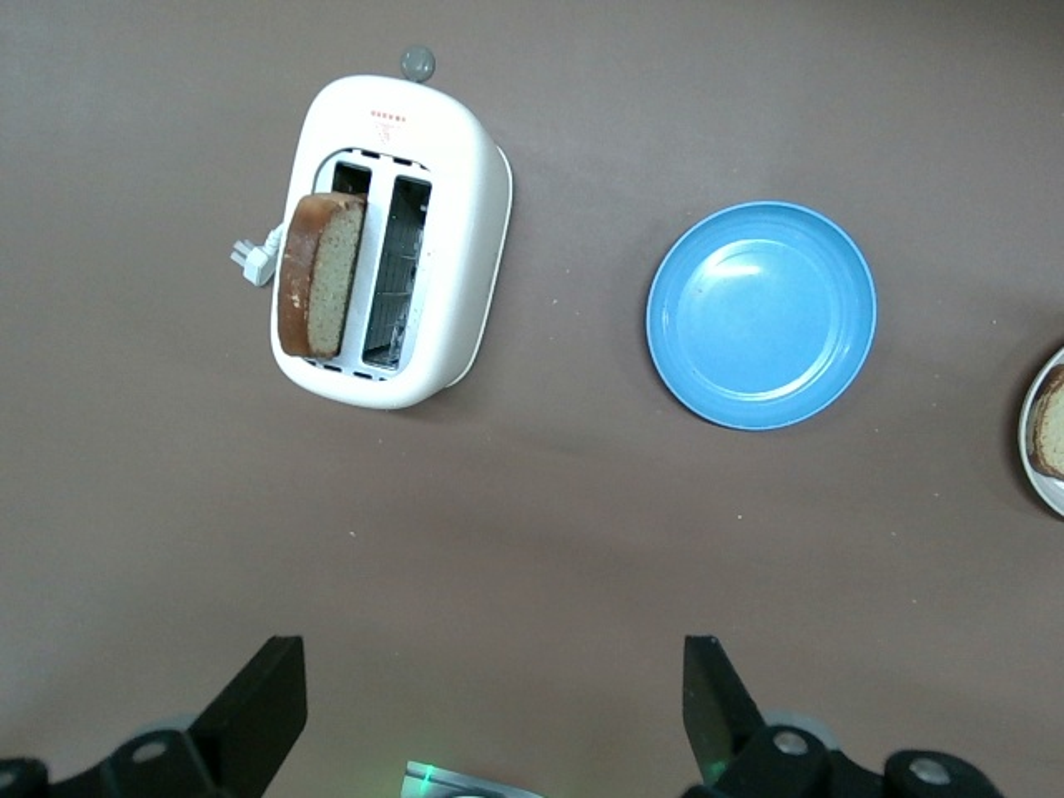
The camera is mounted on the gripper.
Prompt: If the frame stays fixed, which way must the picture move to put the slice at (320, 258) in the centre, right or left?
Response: right

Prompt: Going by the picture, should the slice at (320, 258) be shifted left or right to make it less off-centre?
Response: right

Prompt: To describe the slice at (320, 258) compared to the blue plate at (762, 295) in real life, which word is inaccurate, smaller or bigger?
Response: bigger

